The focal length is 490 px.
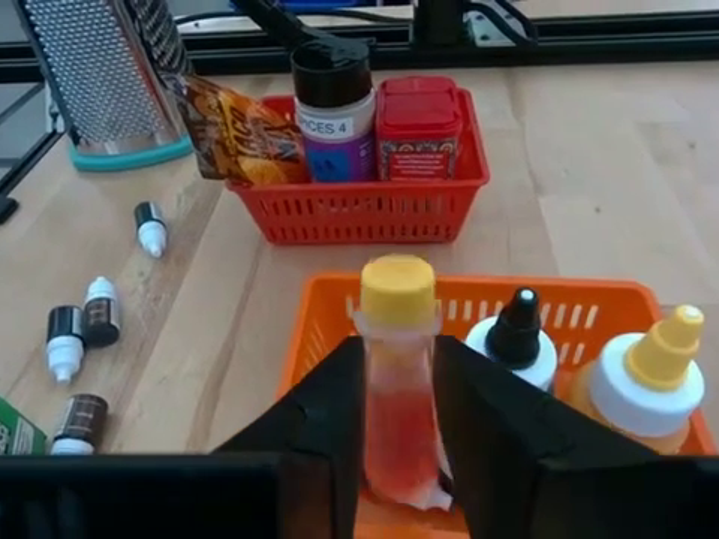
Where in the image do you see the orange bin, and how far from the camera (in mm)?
[572,304], 218 mm

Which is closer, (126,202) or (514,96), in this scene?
(126,202)

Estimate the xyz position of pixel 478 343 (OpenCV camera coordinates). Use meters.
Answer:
(0.037, 0.023, 0.150)

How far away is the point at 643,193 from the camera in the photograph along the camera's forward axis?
1.129ft

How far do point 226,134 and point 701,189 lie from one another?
0.325 m

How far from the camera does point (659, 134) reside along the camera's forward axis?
15.53 inches

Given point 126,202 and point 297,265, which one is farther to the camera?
point 126,202

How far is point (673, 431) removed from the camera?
0.452ft

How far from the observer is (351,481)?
0.074 meters

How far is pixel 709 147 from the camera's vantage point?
37.7cm

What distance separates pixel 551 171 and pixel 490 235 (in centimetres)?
9.1

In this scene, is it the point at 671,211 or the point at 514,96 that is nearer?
the point at 671,211

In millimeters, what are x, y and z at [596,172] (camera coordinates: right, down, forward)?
(177, -72, 364)

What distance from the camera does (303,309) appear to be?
0.710 feet

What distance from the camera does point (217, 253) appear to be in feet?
1.079

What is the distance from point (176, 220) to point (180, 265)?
50 millimetres

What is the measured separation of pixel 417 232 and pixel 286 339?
107mm

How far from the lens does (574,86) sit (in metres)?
0.459
